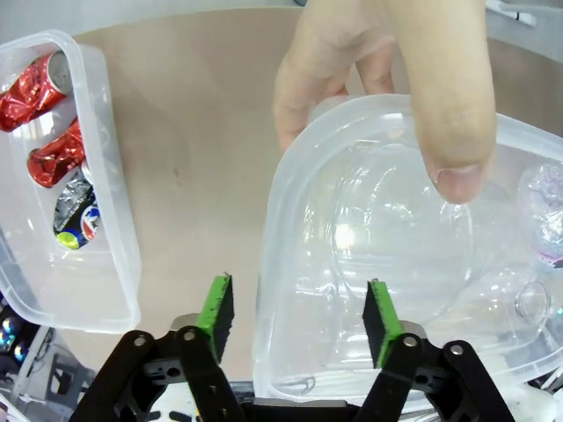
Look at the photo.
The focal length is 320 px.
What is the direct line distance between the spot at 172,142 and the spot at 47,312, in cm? 28.7 cm.
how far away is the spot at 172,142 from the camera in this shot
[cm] 32.6 cm.
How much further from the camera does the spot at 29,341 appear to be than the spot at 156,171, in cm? 107.6 cm.
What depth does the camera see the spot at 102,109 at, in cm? 27.7 cm.
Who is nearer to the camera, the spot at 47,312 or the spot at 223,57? The spot at 223,57.
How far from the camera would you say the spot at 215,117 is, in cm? 31.6 cm.
